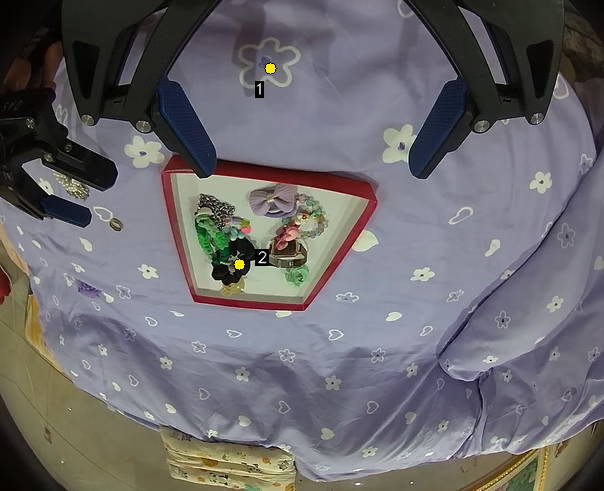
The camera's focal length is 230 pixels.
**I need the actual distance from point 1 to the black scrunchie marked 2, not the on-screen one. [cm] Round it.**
About 25 cm, straight-line.

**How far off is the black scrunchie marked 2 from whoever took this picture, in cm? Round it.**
It's roughly 31 cm from the lens.

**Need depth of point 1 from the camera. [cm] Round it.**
The depth is 12 cm.

